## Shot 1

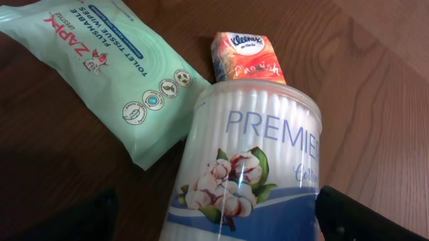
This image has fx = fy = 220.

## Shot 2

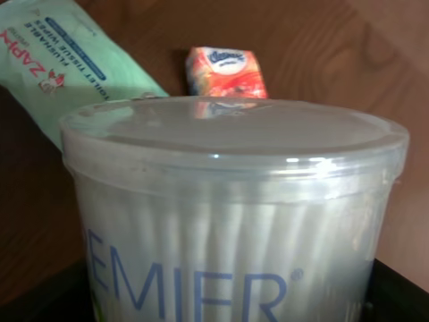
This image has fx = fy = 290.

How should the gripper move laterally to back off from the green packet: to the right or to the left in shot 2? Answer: right
